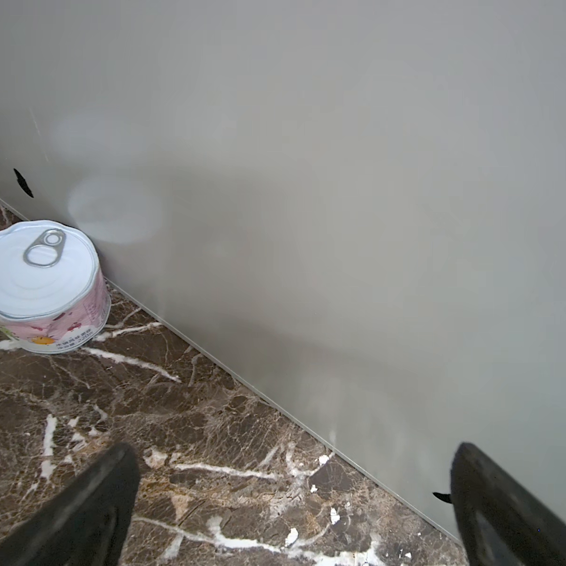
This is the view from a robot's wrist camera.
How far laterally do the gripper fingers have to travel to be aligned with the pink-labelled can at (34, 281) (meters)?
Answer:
That's 0.174m left.
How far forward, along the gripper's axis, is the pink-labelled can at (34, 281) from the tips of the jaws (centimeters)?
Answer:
The pink-labelled can at (34, 281) is 13.5cm ahead.
